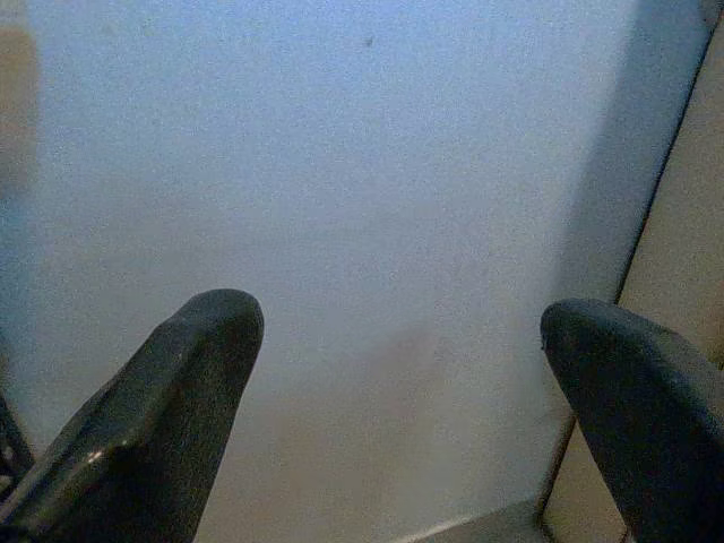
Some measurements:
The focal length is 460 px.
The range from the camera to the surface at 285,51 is 0.358 m.
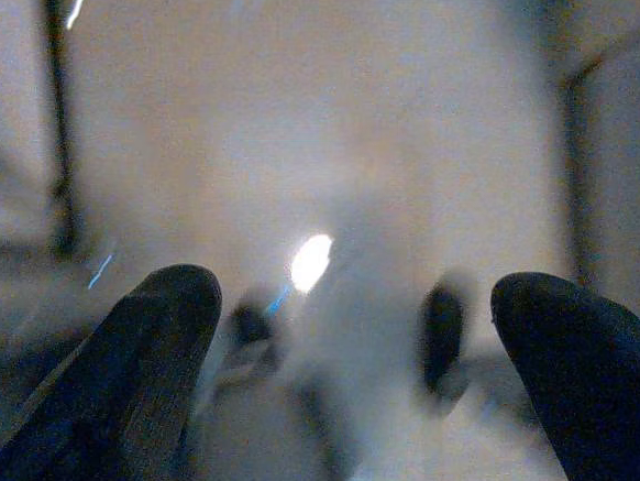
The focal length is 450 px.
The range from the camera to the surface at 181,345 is 0.081 m.
